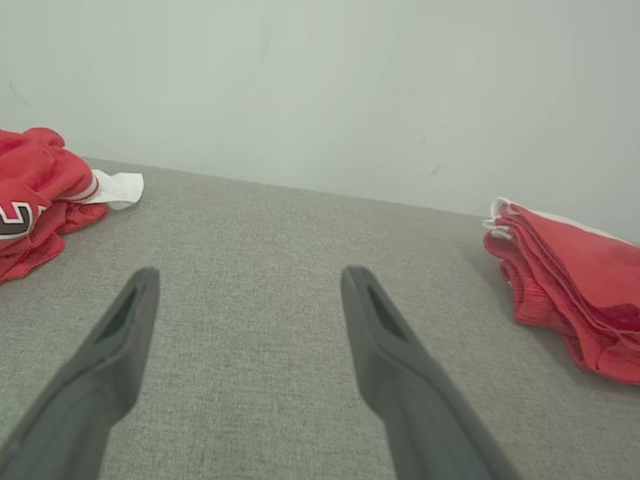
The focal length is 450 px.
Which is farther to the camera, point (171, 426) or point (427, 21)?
point (427, 21)

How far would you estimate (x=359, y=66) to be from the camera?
607 mm

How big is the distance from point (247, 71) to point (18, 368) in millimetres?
485

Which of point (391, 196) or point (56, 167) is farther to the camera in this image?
point (391, 196)

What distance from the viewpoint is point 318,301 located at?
0.295 metres

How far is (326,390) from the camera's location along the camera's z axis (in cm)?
23.5

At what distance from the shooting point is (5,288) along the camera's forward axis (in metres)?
0.239

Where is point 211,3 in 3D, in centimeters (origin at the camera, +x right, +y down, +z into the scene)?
(-13.2, -28.9, 54.9)

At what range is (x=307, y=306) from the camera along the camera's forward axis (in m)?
0.288

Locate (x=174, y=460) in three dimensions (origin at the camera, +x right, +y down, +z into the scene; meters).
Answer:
(-0.063, 0.096, 0.183)

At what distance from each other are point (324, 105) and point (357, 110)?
0.149 feet

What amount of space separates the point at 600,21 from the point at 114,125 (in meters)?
0.639

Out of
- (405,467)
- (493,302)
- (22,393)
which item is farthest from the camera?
(493,302)

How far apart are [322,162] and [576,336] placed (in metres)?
0.421

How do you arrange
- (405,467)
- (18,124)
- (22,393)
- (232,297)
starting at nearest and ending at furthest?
(405,467) < (22,393) < (232,297) < (18,124)

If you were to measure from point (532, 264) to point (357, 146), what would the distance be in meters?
0.360

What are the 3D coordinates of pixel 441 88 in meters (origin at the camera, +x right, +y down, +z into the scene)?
(0.157, -0.199, 0.635)

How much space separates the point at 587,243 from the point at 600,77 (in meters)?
0.403

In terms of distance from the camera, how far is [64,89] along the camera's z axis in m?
0.563

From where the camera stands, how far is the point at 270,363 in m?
0.240

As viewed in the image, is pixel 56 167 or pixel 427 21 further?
pixel 427 21

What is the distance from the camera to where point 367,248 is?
37.8cm

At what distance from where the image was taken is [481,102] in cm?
65.0
